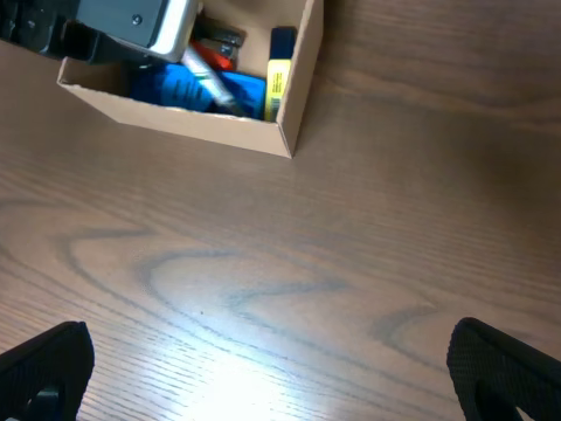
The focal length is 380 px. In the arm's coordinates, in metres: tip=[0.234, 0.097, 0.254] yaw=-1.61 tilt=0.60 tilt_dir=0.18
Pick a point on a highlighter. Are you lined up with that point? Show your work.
Highlighter: pixel (284, 34)
Where the gripper would land if it went straight down: (309, 289)
Offset right in the image: about -0.021 m
Offset up in the image: about 0.247 m
Image right, in the arm's axes = (cos(yaw), sin(yaw)) = (cos(-1.61), sin(-1.61)) = (-0.039, -0.999)
Image up, in the arm's axes = (-sin(yaw), cos(yaw)) = (0.999, -0.039)
Move = offset right * image right + offset up * image up = -0.021 * (-0.039, -0.999) + 0.247 * (0.999, -0.039) = (0.248, 0.011) m
Goal = tip + move = (0.234, 0.097) + (0.248, 0.011) = (0.482, 0.108) m
Length of the move = sqrt(0.248^2 + 0.011^2) = 0.248 m
Lined up (within 0.02 m)? 0.248 >= 0.02, so no
